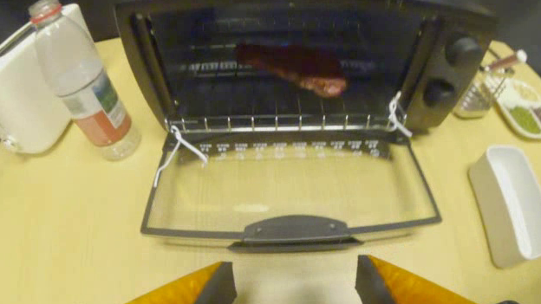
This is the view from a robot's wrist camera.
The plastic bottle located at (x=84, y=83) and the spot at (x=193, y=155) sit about 5.9 inches from each other.
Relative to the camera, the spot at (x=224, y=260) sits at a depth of 9.2 inches.
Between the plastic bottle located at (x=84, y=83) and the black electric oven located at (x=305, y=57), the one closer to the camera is the plastic bottle.
